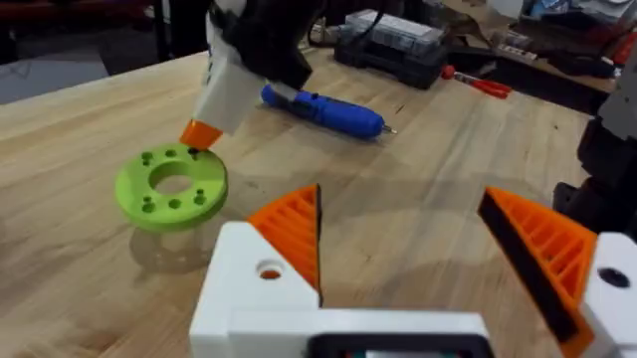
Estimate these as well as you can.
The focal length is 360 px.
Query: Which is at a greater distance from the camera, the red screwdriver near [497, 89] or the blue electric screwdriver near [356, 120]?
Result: the red screwdriver
